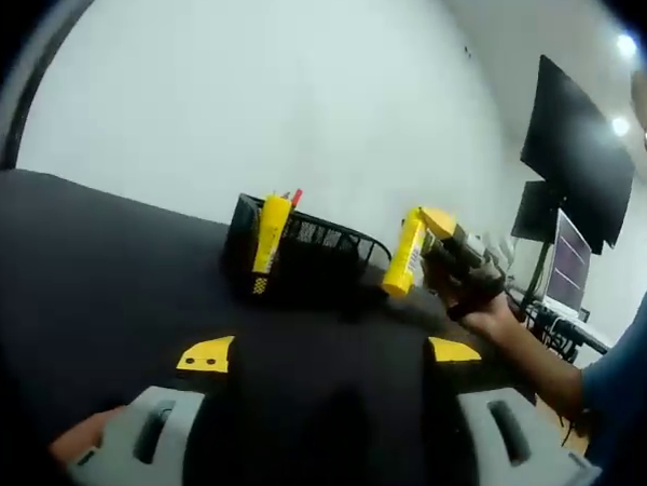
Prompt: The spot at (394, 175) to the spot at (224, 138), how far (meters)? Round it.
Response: 0.63 meters.

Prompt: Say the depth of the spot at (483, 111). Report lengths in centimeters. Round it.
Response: 114 centimeters.

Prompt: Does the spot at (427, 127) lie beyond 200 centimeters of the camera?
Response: No.

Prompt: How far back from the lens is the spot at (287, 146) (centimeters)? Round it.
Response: 59 centimeters.

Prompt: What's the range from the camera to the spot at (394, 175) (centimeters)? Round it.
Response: 84 centimeters.

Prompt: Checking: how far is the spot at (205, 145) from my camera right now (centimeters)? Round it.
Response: 47 centimeters.

